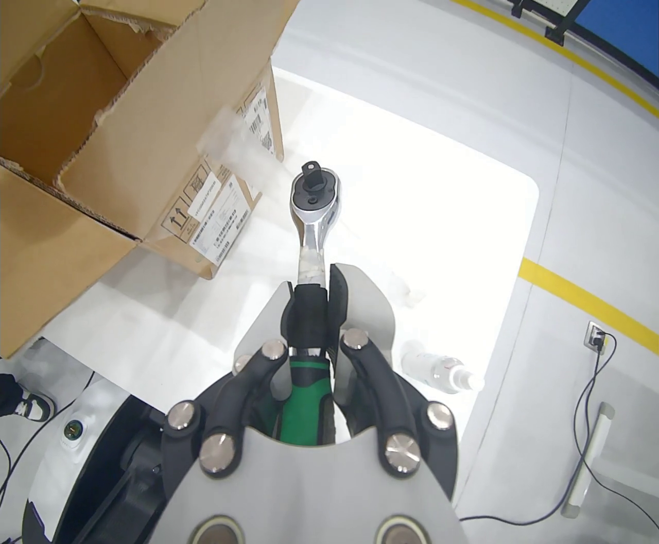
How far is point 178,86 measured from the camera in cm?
14.6

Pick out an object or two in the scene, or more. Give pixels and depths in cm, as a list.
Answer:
- spray bottle (437, 369): 26.7 cm

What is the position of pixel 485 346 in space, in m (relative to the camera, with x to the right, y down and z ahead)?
(0.246, 0.105, 0.366)

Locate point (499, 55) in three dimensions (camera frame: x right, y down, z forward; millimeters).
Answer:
(1064, -1325, 1319)

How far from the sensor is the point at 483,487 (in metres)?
0.865

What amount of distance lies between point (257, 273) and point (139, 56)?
0.337 meters

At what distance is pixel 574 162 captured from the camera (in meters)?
1.204

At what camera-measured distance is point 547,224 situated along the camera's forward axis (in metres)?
1.120

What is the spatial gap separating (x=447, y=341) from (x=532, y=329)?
3.135ft

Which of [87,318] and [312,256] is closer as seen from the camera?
[312,256]

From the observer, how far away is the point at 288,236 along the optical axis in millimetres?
389

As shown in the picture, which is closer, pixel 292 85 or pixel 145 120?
pixel 145 120

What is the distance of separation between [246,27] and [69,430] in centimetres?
87.3

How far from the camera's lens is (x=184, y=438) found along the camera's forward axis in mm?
65

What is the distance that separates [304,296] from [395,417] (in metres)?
0.067

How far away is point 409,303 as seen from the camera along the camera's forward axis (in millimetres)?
375

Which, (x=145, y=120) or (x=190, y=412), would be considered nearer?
(x=190, y=412)

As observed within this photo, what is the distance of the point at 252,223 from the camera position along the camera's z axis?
39.1 cm
